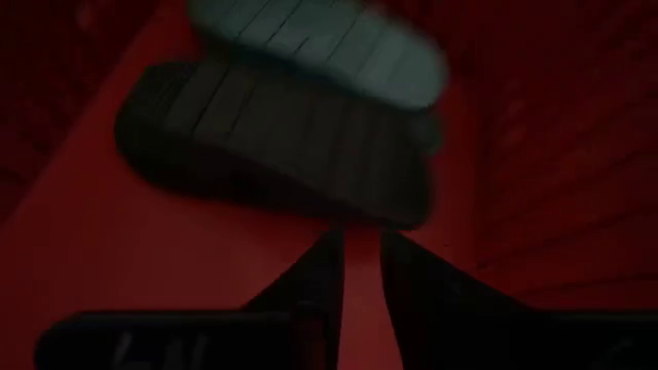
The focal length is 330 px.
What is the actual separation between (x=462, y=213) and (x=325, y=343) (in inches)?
11.51

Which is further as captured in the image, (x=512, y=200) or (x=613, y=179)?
(x=512, y=200)

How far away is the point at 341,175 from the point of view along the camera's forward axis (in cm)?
24.5

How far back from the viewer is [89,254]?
0.26 meters

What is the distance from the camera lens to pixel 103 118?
30.2 centimetres

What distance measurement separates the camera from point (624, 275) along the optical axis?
161mm

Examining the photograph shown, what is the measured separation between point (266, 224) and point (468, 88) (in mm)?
281

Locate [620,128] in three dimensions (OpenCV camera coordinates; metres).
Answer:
(0.164, -0.034, 0.187)

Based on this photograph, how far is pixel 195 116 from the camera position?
25.0 cm

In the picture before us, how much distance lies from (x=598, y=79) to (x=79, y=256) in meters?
0.39

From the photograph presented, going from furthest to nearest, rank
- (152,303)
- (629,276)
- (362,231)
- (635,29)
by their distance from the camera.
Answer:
(362,231), (152,303), (635,29), (629,276)

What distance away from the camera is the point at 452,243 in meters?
0.31

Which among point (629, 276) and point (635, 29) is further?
point (635, 29)

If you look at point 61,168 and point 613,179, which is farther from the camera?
point 61,168

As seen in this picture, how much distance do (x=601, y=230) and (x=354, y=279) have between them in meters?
0.17

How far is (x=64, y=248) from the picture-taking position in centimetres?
25.6

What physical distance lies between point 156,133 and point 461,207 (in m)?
0.28

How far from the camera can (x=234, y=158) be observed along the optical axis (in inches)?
9.51

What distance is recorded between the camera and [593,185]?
194 millimetres

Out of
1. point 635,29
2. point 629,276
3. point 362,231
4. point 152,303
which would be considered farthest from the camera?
point 362,231

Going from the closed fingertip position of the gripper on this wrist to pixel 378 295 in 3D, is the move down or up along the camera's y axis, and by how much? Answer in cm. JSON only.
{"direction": "down", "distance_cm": 7.2}

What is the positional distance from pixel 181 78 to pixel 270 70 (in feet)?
0.24

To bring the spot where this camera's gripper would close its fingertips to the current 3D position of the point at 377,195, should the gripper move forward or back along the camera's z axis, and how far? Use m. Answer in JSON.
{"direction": "forward", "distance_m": 0.136}

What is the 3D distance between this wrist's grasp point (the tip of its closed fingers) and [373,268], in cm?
18.9

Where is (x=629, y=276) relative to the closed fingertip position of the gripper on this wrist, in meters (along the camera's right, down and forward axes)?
(0.134, 0.024, 0.049)

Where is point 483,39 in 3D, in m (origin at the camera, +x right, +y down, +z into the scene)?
(0.162, -0.158, 0.352)

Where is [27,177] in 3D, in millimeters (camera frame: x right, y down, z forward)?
(-251, -9, 272)
